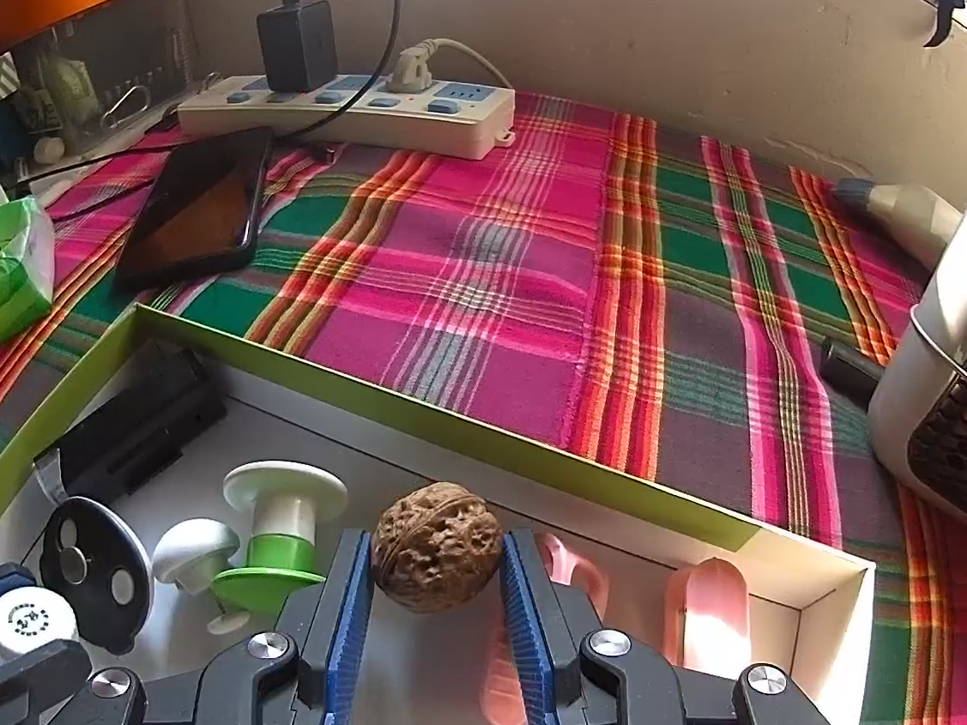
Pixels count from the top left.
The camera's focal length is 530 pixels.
Tap the walnut on its side nearest the dark rectangular gadget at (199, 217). Does it scoot right or left as the camera sees it? Answer in JSON.
=> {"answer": "right"}
Would the dark rectangular gadget have to shift left in the image to move horizontally toward the walnut? Answer in JSON.
=> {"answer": "no"}
If someone denied that the walnut is farther from the camera than the dark rectangular gadget, would they be wrong or right? Answer in JSON.
=> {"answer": "right"}
Does reaching the walnut with the camera take a longer move than reaching the dark rectangular gadget? Answer in JSON.
=> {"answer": "no"}
